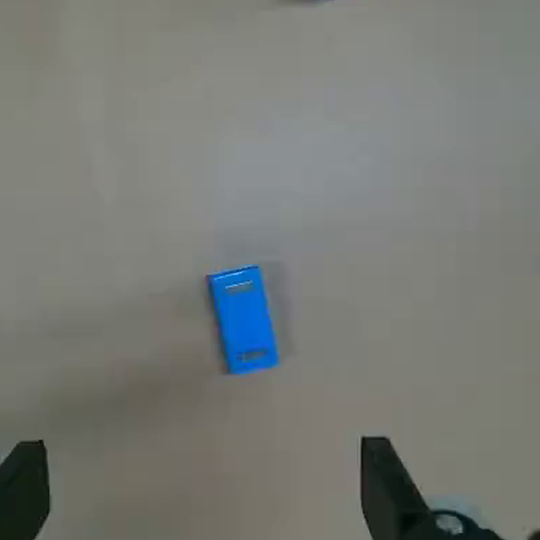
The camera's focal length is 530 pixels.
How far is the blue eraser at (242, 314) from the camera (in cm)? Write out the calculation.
Actual size ≈ 10.8 cm
Edges: (233, 269), (254, 370)
Size in pixels = √((254 - 233)² + (370 - 269)²) = 103 px
Depth = focal length · actual size / size in pixels = 530 · 10.8 / 103 = 55.6 cm
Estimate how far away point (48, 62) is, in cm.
56.1
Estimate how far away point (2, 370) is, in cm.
57.9
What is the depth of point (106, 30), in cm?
56.1
